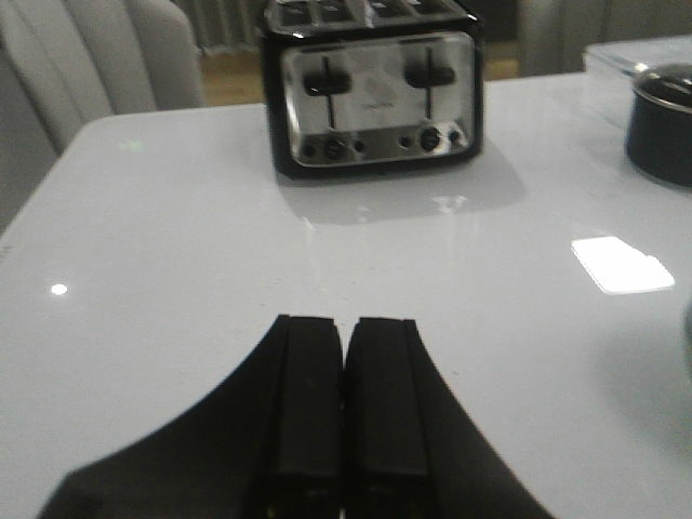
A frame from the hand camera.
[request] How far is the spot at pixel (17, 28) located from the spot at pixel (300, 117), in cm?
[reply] 110.5 centimeters
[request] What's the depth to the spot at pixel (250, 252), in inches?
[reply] 21.5 inches
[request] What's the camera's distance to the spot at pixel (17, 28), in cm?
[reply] 132.0 centimeters
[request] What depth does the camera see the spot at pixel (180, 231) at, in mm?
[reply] 586 millimeters
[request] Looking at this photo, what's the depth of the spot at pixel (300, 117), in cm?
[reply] 61.1 centimeters
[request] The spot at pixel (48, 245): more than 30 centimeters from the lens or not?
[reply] yes
